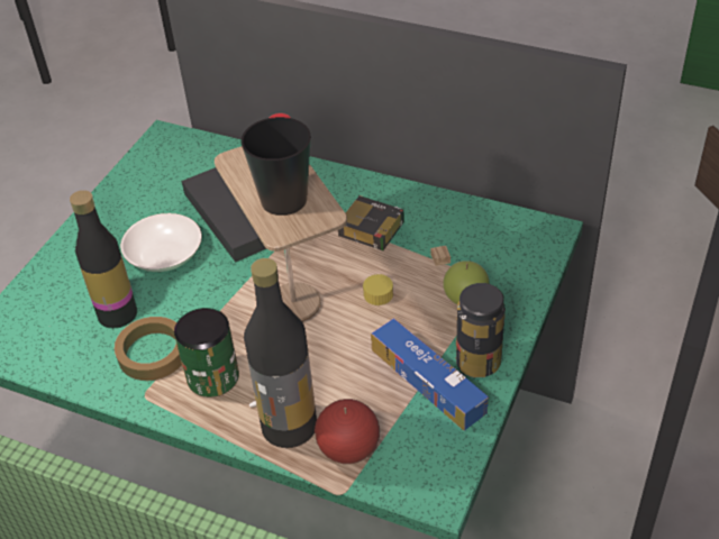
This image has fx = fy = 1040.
what is distance of the block at <440, 255> to the camera
1.59 m.
Which is closer: the bowl at <161, 241>, the can at <207, 352>?
The can.
Check which of the spot at <417, 371> and the spot at <584, 366> is farther from the camera.
The spot at <584, 366>.
